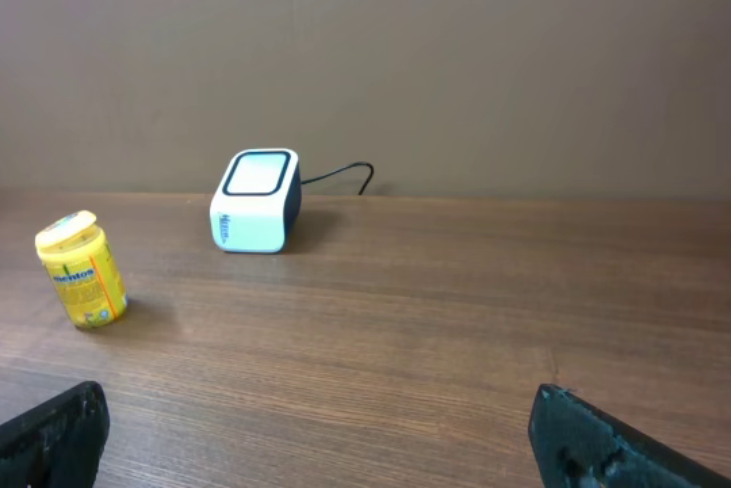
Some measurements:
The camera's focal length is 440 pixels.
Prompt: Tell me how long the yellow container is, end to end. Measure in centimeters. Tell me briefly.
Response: 10.2 cm end to end.

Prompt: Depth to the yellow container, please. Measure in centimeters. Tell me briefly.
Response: Depth: 38.3 cm.

